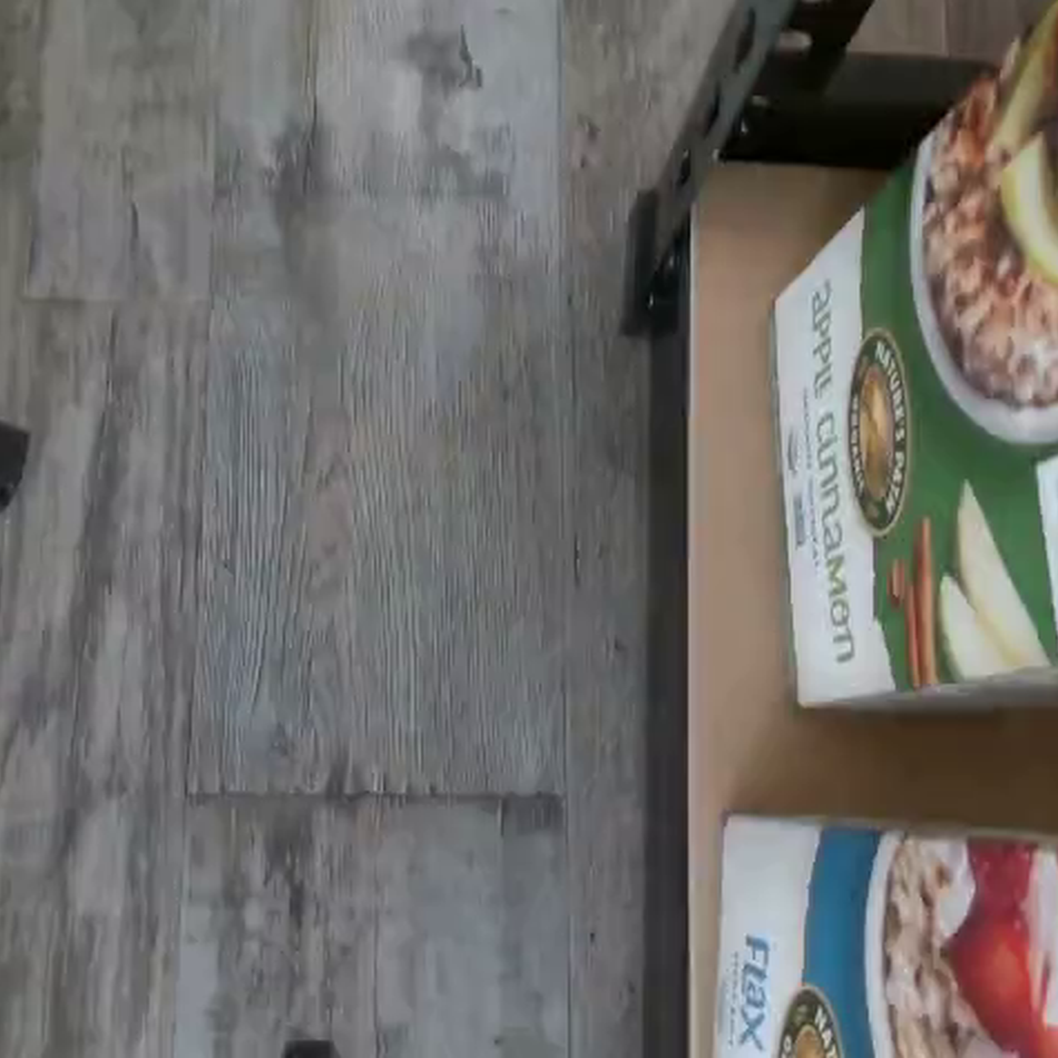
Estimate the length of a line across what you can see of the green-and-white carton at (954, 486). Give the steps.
Real span ≈ 12.5 cm
Endpoints: (954, 110), (954, 691)
Apparent span = 691 - 110 = 581 px
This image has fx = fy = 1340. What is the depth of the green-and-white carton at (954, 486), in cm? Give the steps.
Depth = focal length × real span / apparent span = 1340 × 12.5 / 581 = 28.8 cm
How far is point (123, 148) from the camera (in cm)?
51.2
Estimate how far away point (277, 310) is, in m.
0.501
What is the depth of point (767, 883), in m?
0.341
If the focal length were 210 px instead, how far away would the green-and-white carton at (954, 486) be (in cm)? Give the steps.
Depth = focal length × real span / apparent span = 210 × 12.5 / 581 = 4.5 cm
